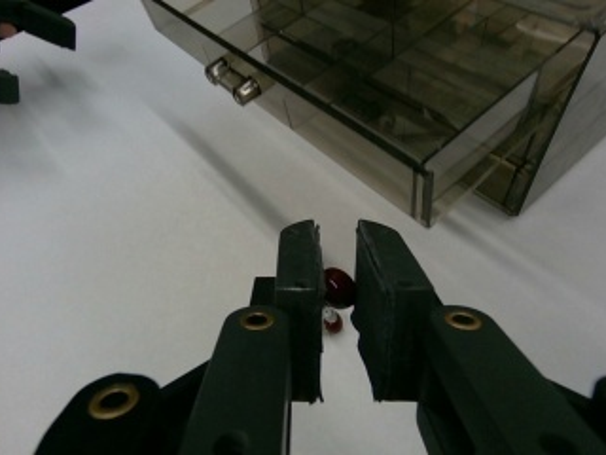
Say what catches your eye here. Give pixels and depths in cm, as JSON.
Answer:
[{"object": "bead", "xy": [336, 283], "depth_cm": 9.3}]

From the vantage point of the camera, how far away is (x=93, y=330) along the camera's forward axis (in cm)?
21.8

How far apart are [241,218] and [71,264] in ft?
0.351

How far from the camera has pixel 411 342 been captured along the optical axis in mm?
76

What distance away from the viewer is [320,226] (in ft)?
0.778

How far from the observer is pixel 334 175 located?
25.9cm

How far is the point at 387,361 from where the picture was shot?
7.7 centimetres

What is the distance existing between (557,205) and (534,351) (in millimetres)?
86

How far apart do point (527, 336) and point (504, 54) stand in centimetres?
12.2

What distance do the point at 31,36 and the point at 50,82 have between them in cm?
11.9

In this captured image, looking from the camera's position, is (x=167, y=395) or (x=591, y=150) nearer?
(x=167, y=395)

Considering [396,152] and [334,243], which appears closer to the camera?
[396,152]

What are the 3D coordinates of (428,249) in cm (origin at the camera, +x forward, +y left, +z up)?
(21.7, -6.6, -1.1)

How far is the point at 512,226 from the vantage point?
218 mm

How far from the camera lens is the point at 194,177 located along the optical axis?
277 mm

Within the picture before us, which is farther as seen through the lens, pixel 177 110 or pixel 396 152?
pixel 177 110

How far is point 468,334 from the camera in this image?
0.065 metres

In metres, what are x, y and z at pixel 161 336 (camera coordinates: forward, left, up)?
(0.210, 0.072, -0.056)
